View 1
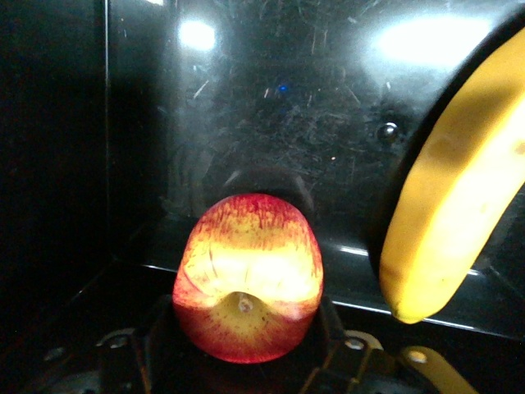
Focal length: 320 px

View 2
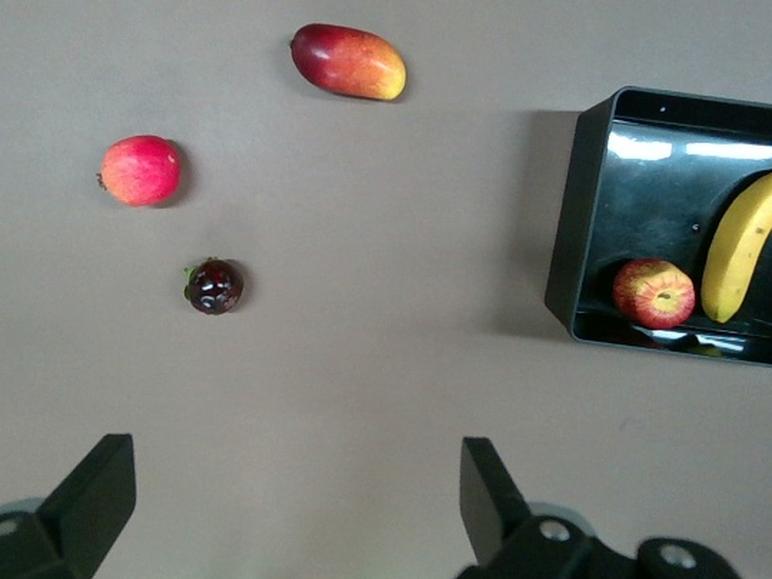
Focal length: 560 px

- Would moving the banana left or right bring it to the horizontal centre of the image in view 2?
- Left
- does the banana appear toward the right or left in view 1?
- Right
